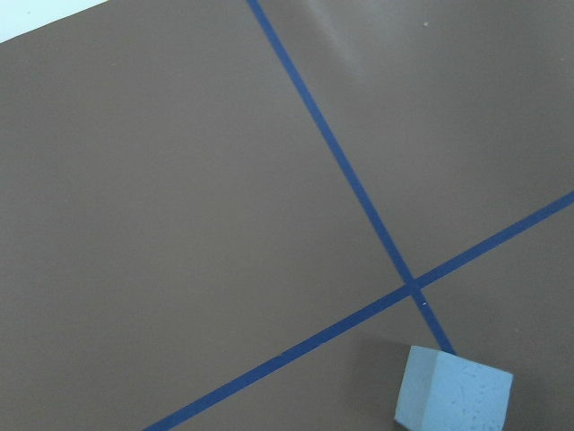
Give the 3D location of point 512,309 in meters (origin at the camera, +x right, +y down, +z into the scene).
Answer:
(0.209, 0.085, 0.386)

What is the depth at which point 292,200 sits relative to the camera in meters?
0.400

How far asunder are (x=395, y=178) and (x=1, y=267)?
374 mm

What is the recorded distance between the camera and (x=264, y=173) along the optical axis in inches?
15.92

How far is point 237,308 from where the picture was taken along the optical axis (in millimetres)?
375

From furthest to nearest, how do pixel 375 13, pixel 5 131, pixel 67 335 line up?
pixel 375 13, pixel 5 131, pixel 67 335

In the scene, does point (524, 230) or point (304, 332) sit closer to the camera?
point (304, 332)

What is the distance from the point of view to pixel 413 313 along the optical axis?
381mm

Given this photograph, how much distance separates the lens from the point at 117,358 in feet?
1.183

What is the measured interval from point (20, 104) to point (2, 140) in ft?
0.130

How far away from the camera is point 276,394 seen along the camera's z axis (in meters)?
0.361

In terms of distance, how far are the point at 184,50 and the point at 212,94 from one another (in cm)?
5.7

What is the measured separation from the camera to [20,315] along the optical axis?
14.32 inches

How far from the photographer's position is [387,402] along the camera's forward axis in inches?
14.28

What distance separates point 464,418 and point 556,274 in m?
0.184

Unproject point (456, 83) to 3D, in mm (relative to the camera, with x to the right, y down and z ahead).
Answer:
(178, -141, 436)

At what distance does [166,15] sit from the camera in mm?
436

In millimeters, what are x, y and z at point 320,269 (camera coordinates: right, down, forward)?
(31, 49, 386)

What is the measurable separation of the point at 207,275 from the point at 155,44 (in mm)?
244

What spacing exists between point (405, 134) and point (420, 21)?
0.439ft

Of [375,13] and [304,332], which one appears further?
[375,13]

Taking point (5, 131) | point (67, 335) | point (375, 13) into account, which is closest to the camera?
point (67, 335)

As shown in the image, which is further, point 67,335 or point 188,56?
point 188,56
